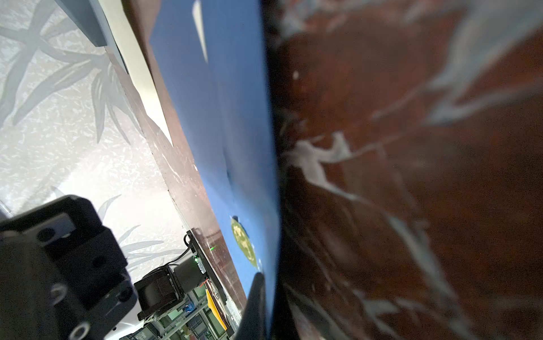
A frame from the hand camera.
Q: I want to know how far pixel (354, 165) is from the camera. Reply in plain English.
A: From the viewpoint of this photo, pixel (354, 165) is 0.036 meters away.
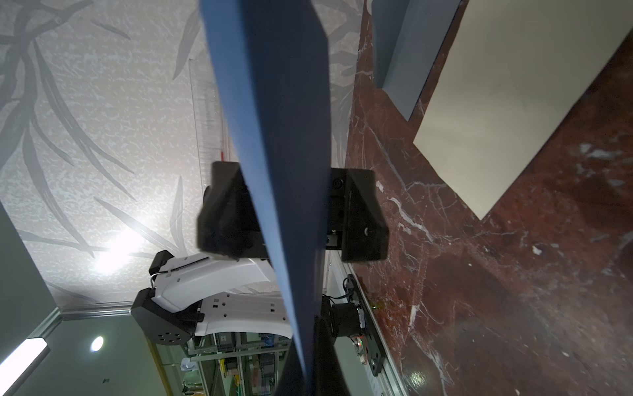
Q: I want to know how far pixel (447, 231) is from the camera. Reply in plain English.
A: From the viewpoint of this photo, pixel (447, 231) is 0.260 meters away.
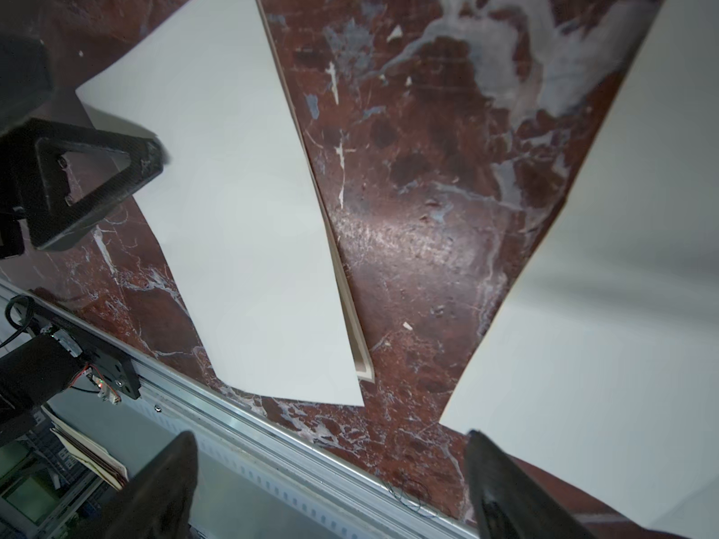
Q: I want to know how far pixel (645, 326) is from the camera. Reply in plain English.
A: From the viewpoint of this photo, pixel (645, 326) is 0.113 meters away.
